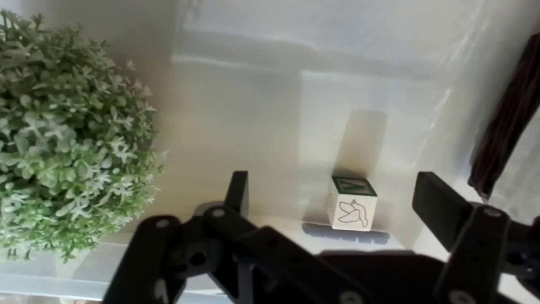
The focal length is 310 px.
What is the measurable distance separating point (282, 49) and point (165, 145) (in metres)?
0.116

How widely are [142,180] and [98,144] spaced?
3.1 cm

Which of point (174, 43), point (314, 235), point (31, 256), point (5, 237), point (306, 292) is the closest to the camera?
point (306, 292)

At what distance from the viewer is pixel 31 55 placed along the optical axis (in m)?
0.129

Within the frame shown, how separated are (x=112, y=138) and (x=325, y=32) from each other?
0.154 meters

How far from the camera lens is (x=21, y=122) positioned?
12.4 centimetres

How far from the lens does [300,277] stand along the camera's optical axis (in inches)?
3.07

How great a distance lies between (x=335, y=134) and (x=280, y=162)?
1.91 inches

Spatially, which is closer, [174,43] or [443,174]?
[174,43]

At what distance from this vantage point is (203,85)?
0.227 metres

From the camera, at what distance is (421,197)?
0.155 meters

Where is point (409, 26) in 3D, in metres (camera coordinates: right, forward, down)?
(0.096, 0.217, -0.089)

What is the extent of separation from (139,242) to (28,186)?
0.227 ft

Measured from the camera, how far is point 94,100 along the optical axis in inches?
5.50

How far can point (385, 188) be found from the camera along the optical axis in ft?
0.856

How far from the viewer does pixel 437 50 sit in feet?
0.731

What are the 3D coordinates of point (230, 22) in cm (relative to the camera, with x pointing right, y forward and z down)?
(-2.9, 21.2, -9.0)

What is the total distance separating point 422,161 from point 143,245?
0.743 ft

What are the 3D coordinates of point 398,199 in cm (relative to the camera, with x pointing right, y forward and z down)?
(10.8, 26.5, 4.0)

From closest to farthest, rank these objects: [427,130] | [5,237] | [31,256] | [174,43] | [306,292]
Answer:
[306,292], [5,237], [31,256], [174,43], [427,130]

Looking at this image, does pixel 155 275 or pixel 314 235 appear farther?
pixel 314 235

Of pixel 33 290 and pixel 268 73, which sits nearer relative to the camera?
pixel 33 290

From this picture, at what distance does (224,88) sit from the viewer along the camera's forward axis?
22.8 centimetres
